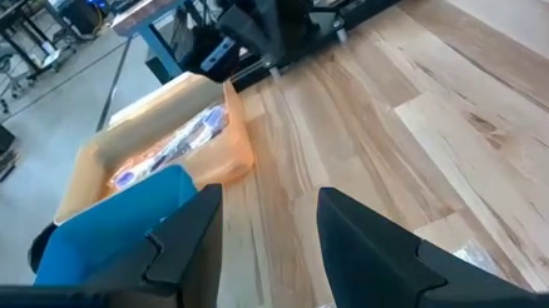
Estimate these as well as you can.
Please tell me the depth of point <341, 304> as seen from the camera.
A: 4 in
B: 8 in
A
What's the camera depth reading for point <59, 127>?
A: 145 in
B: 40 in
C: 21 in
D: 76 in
A
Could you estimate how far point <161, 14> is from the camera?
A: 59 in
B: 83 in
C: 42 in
A
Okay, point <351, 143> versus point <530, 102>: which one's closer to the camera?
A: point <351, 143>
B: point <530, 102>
B
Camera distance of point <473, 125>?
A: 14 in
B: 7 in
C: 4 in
A
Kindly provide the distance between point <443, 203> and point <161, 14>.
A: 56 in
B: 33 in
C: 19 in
A
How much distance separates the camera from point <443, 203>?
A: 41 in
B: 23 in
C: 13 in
C
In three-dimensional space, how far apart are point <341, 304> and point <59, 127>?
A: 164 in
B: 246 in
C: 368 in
A
